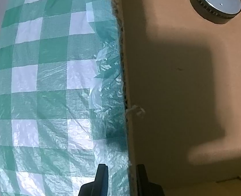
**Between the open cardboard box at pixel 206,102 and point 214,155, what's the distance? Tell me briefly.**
Roughly 2.3 inches in a straight line.

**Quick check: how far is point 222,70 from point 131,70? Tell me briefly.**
The distance is about 4.0 inches.

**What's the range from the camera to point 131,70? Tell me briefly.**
Roughly 6.8 inches.

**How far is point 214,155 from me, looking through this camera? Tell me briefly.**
The depth is 6.4 inches.

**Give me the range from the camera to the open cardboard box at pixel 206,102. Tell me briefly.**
Roughly 6.6 inches from the viewpoint.

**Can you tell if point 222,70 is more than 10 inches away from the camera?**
no

